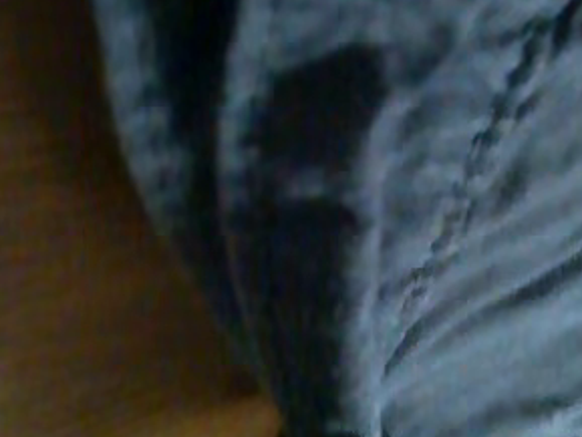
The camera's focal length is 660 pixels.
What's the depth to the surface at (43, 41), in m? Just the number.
0.063
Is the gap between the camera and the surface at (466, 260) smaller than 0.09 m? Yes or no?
no
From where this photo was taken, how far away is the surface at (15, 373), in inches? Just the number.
3.0
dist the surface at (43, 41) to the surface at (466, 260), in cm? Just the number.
7.8
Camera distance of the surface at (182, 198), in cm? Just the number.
7.8
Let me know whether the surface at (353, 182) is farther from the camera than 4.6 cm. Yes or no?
yes
